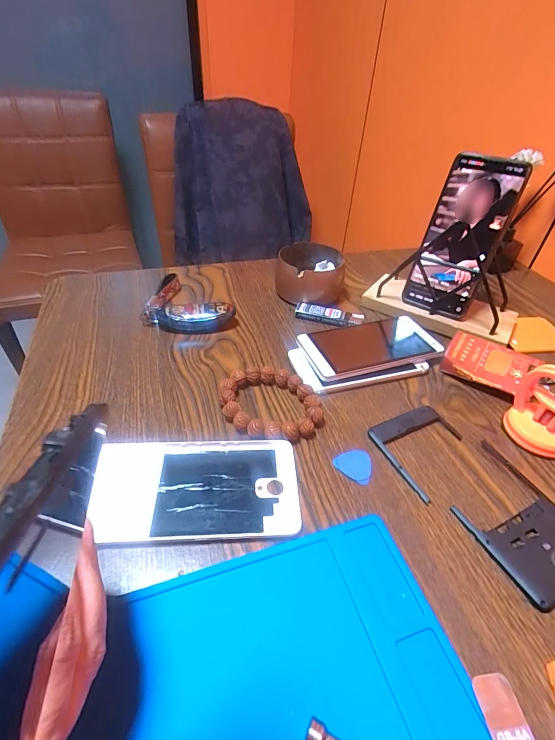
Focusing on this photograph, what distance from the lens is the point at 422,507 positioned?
0.270 m

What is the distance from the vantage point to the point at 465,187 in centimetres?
39.9

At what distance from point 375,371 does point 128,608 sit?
0.891 ft

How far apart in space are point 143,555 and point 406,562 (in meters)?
0.167

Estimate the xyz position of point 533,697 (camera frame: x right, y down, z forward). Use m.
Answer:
(0.133, 0.170, 0.193)

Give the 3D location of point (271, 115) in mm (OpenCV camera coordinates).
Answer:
(-15, -647, 942)

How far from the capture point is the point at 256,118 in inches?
35.44

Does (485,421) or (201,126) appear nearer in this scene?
(485,421)

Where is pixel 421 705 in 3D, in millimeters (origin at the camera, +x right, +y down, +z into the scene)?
(72, 169, 187)

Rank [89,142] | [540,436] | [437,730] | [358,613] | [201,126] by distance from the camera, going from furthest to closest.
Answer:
[89,142] → [201,126] → [540,436] → [358,613] → [437,730]

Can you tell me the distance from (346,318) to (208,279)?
20.1 cm

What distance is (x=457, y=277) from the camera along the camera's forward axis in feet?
1.358

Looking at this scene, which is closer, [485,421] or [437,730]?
[437,730]

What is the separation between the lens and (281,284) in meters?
0.473

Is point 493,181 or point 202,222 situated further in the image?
point 202,222

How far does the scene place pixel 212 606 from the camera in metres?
0.216

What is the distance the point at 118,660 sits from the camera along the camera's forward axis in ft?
0.640

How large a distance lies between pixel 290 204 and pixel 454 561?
0.927 m

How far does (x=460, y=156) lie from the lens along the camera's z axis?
15.62 inches

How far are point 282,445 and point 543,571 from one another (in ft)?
0.618

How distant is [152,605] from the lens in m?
0.214

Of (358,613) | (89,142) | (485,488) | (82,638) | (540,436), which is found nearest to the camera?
(82,638)

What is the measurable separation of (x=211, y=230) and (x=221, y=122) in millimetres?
241
